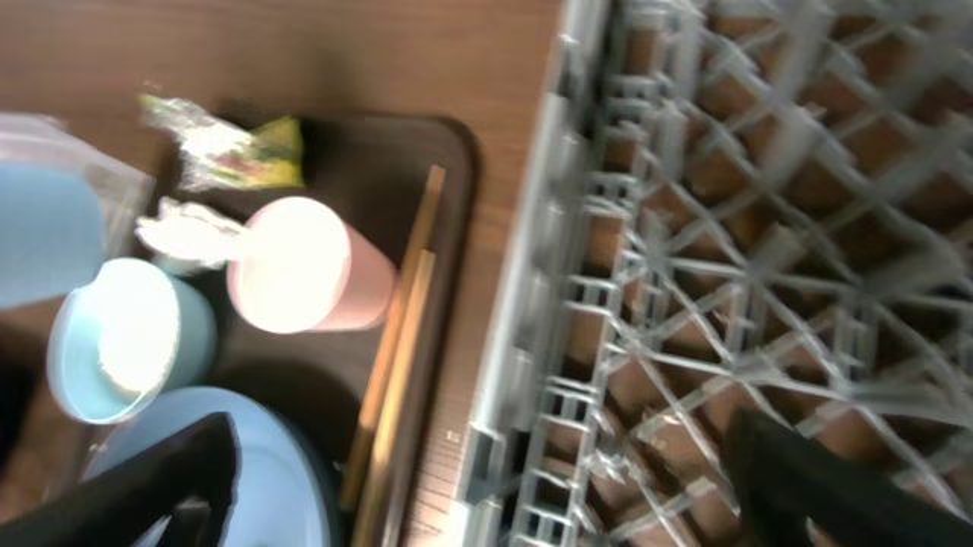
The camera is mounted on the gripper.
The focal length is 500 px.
- gripper advance needed to reach the dishwasher rack at x=730, y=228 (centimeters): 20
- the dishwasher rack at x=730, y=228 side relative to gripper (left/right): right
